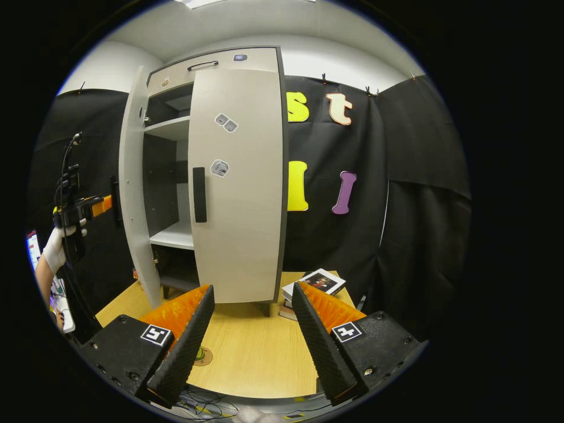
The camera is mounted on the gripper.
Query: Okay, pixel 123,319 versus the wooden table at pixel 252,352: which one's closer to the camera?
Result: Pixel 123,319 is closer.
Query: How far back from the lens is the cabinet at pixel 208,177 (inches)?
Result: Its depth is about 17.7 inches.
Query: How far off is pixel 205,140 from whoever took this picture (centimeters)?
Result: 42.6 centimeters, roughly.
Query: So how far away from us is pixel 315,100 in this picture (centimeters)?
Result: Maybe 91.7 centimeters.
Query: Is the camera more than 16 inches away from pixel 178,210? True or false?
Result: true
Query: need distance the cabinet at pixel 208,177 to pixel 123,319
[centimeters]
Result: Roughly 45.6 centimeters.
